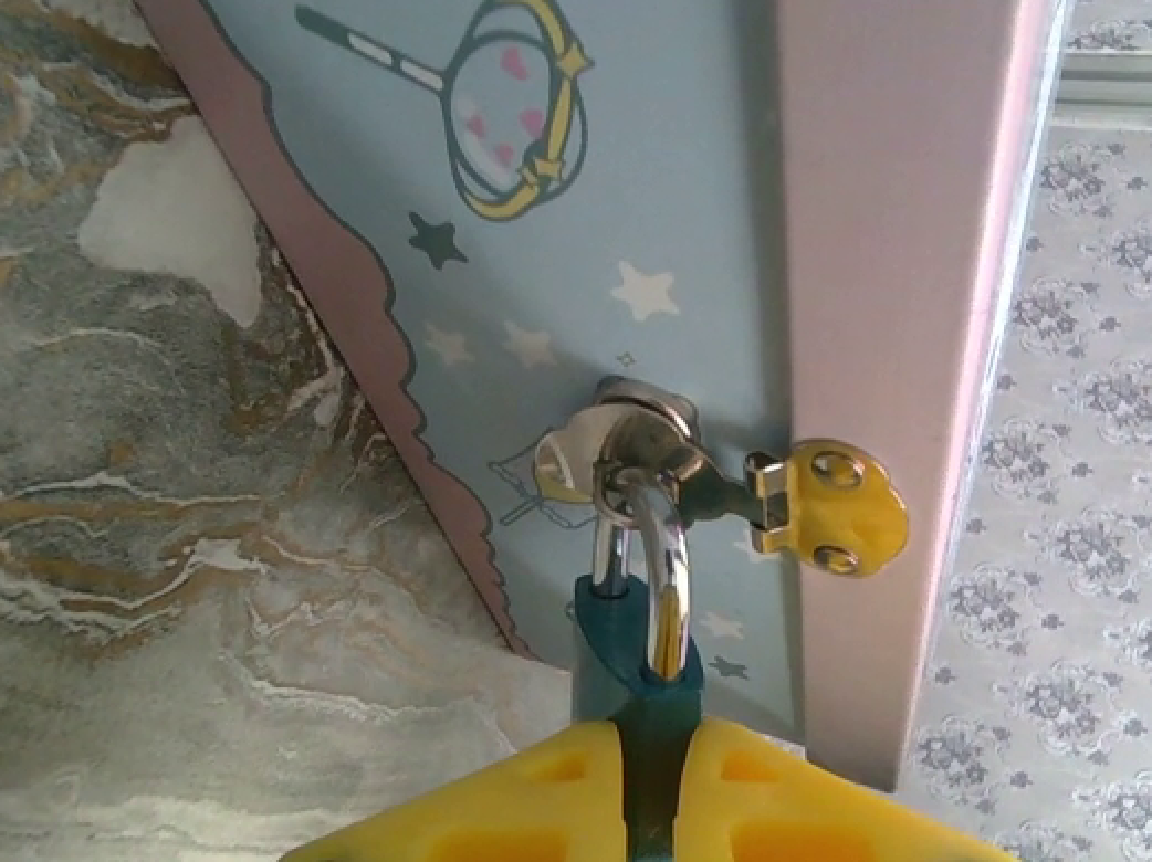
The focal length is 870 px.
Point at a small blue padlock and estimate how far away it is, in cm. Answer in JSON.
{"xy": [635, 655], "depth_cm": 9.7}
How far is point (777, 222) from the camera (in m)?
0.064
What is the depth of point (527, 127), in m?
0.070
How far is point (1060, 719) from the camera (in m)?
0.622
